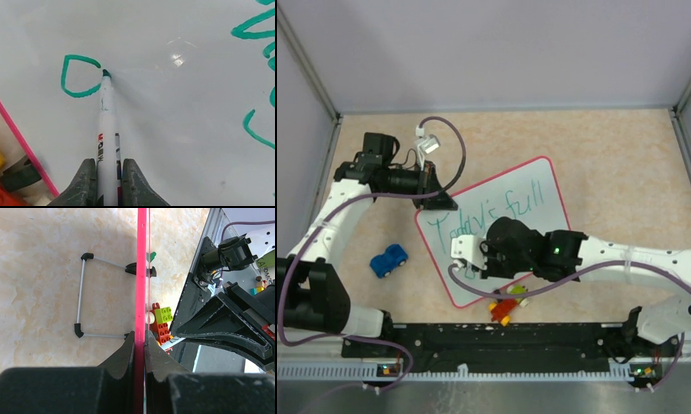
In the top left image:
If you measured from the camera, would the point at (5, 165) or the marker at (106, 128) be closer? The marker at (106, 128).
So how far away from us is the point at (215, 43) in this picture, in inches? 6.1 in.
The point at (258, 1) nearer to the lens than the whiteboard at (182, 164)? Yep.
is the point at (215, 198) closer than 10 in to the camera Yep.
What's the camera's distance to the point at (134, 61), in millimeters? 176 mm.
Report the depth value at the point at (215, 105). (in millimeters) 167 mm.
